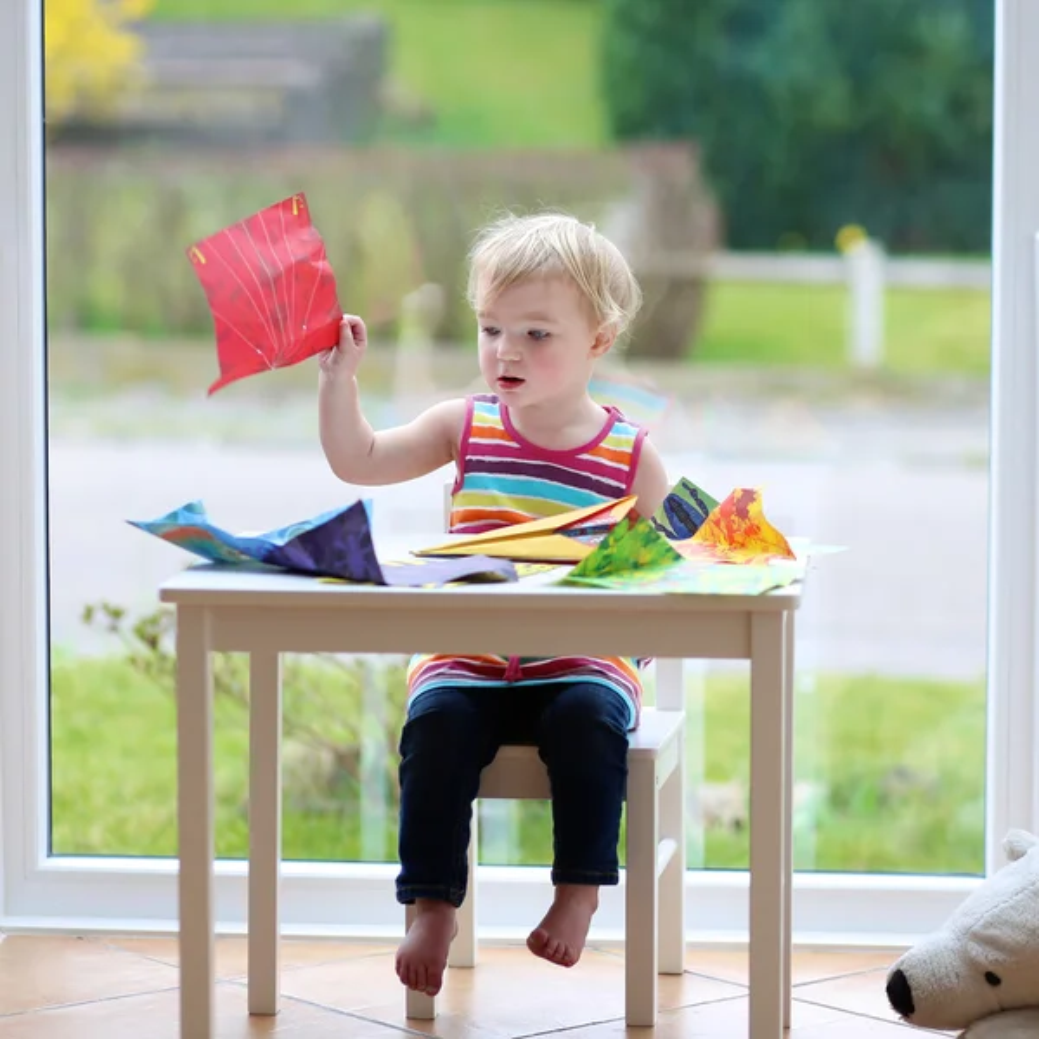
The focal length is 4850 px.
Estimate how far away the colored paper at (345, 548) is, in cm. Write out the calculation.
Edges: (126, 522), (513, 565)
Physical span ~ 35.3 cm
Span in pixels = sqrt((513 - 126)**2 + (565 - 522)**2) = 389 px
Distance from the camera = focal length * physical span / span in pixels = 4850 * 35.3 / 389 = 440.1 cm
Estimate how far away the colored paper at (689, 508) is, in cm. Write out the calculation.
Edges: (702, 489), (665, 536)
Physical span ~ 5.8 cm
Span in pixels = sqrt((702 - 665)**2 + (536 - 489)**2) = 60 px
Distance from the camera = focal length * physical span / span in pixels = 4850 * 5.8 / 60 = 468.8 cm
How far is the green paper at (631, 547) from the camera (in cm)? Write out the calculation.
Edges: (579, 584), (645, 519)
Physical span ~ 8.4 cm
Span in pixels = sqrt((645 - 579)**2 + (584 - 519)**2) = 93 px
Distance from the camera = focal length * physical span / span in pixels = 4850 * 8.4 / 93 = 438.1 cm
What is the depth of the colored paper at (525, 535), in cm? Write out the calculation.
Edges: (414, 554), (635, 502)
Physical span ~ 21.2 cm
Span in pixels = sqrt((635 - 414)**2 + (554 - 502)**2) = 227 px
Distance from the camera = focal length * physical span / span in pixels = 4850 * 21.2 / 227 = 453.0 cm
